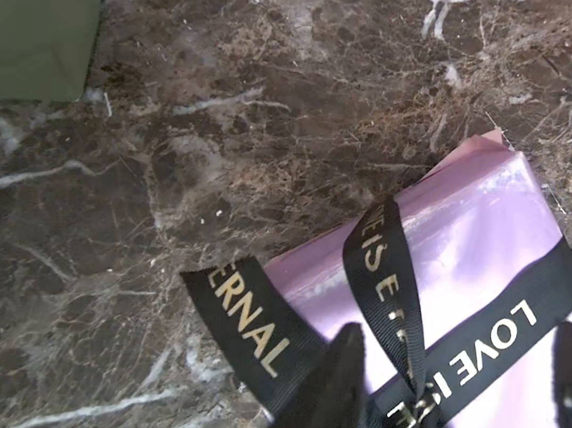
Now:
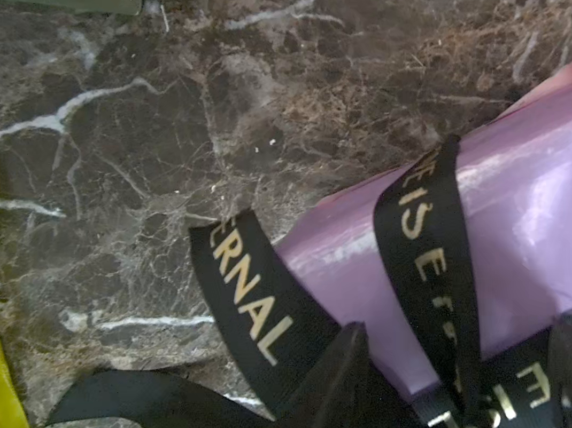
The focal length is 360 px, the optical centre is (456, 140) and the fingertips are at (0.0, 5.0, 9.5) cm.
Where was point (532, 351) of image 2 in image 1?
[459, 343]
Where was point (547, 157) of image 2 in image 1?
[460, 206]
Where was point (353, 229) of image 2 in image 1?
[327, 270]
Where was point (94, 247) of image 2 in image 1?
out of view
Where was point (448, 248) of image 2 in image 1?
[399, 274]
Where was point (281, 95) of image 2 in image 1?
[229, 170]
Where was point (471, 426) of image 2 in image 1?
[421, 401]
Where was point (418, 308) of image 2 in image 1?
[379, 321]
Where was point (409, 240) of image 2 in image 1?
[371, 272]
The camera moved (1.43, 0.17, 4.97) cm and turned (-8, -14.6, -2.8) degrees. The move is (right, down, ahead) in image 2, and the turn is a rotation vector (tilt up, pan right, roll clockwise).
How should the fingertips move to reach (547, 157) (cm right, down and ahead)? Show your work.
Same point in image 1: (460, 206)
Lens distortion: small
With the camera's turn undone = (460, 206) rotated by (8, 14.6, 2.8) degrees = (551, 159)
Parallax in x = 551 - 547 = 4 px, too small to triangulate
Depth by eye ≈ 9.3 cm
Right of the camera = (x - centre x) * depth / focal length = (547 - 456) * 9.3 / 360 = 2.4 cm
Down from the camera = (y - centre y) * depth / focal length = (157 - 140) * 9.3 / 360 = 0.4 cm
Offset = (right, down, depth) - fingertips = (2.4, 0.4, 9.3) - (0.0, 5.0, 9.5) = (2.4, -4.6, -0.2) cm
Between the fingers? no
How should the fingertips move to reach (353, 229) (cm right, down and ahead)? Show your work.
Same point in image 1: (327, 270)
Lens distortion: small
With the camera's turn undone = (327, 270) rotated by (8, 14.6, 2.8) degrees = (422, 206)
Parallax in x = 422 - 353 = 69 px
Pixels from centre = 422 - 456 = -34 px
Depth = (focal length * move right - pixels from centre * move ahead) / parallax = (360 * 1.43 - (-34) * 4.97) / 69 = (514.8 - (-168.98)) / 69 = 683.78 / 69 = 9.9 cm
Right of the camera ≈ -2.8 cm
Down from the camera ≈ 2.3 cm
Offset = (right, down, depth) - fingertips = (-2.8, 2.3, 9.9) - (0.0, 5.0, 9.5) = (-2.8, -2.7, 0.4) cm
Between the fingers? no
